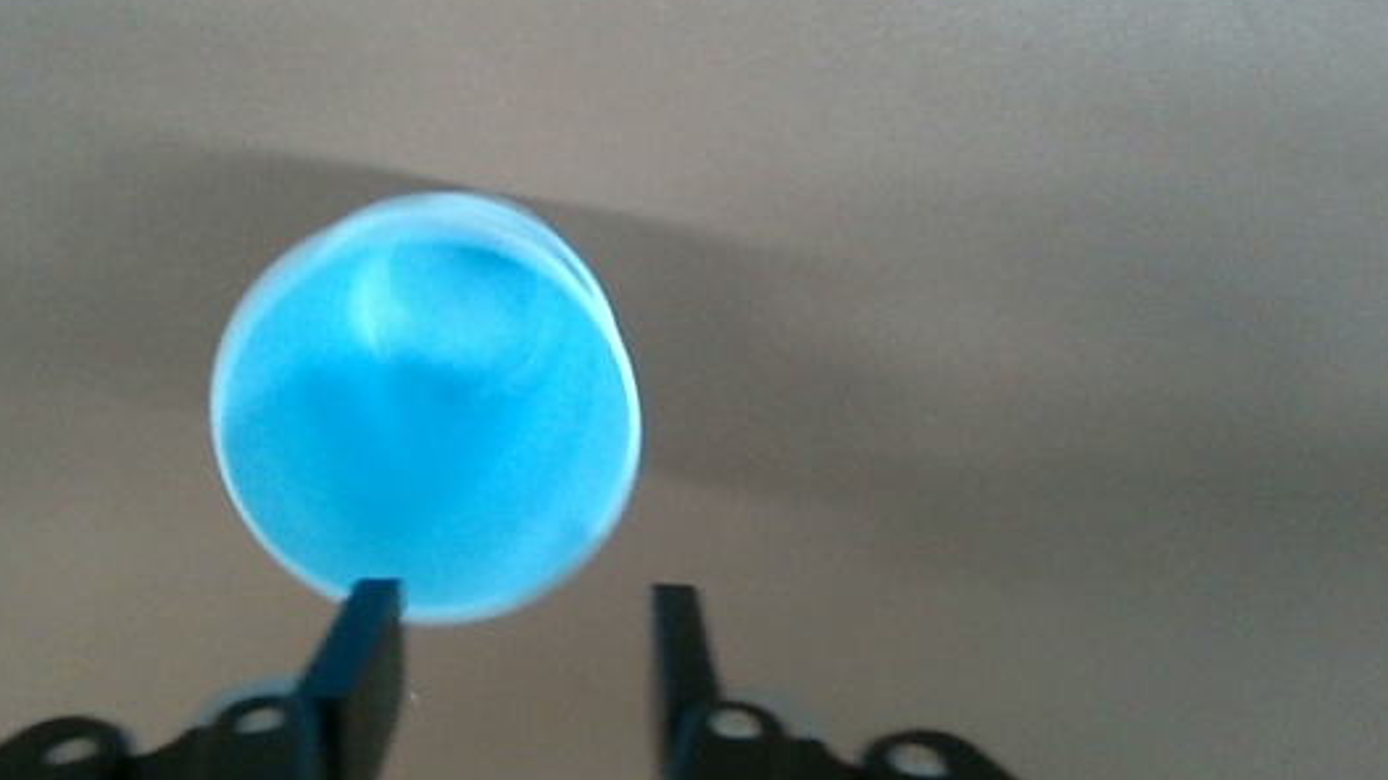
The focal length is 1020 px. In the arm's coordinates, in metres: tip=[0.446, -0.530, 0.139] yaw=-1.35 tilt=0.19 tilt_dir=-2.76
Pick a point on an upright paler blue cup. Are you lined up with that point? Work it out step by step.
Upright paler blue cup: pixel (425, 407)
Spot straight below the gripper: (531, 495)
Gap right in the image ≈ -0.030 m
Gap up in the image ≈ 0.000 m
Image right, in the arm's axes = (cos(yaw), sin(yaw)) = (cos(-1.35), sin(-1.35)) = (0.219, -0.976)
Image up, in the arm's axes = (-sin(yaw), cos(yaw)) = (0.976, 0.219)
Move = gap right × image right + gap up × image up = -0.030 × (0.219, -0.976) + 0.000 × (0.976, 0.219) = (-0.007, 0.029) m
Target = tip + move = (0.446, -0.530) + (-0.007, 0.029) = (0.439, -0.501) m
Distance to move = √((-0.007)² + 0.029²) = 0.030 m
Lined up (within 0.02 m)? 0.030 ≥ 0.02, so no
